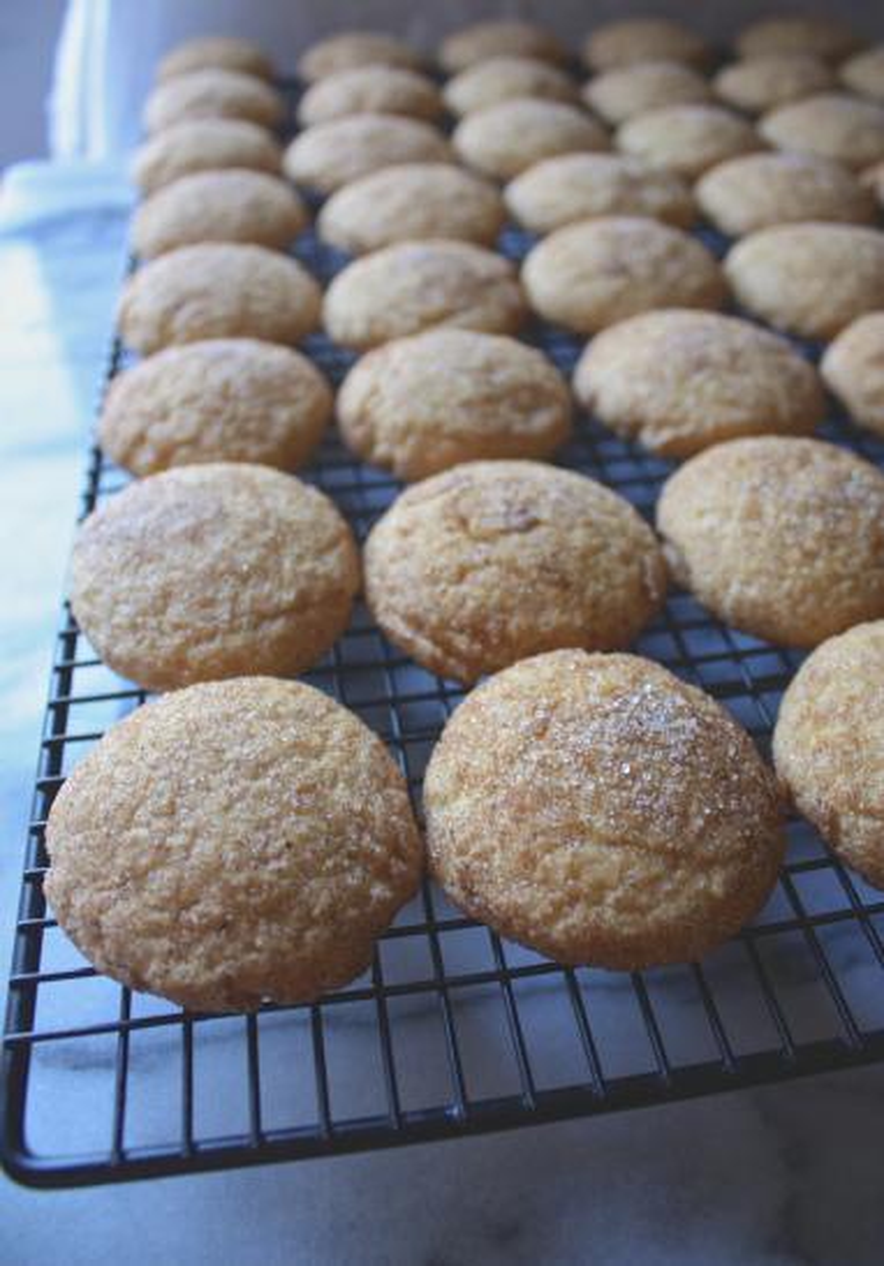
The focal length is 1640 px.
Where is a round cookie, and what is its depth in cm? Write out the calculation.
Position in the image: (232, 845)
Opposite edges: (47, 882), (408, 813)
Size in the image = sqrt((408 - 47)^2 + (882 - 813)^2) = 368 px
Actual size ≈ 6.2 cm
Depth = focal length * actual size / size in the image = 1640 * 6.2 / 368 = 27.6 cm
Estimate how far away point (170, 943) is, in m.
0.27
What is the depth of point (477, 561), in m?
0.33
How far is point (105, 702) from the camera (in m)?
0.34
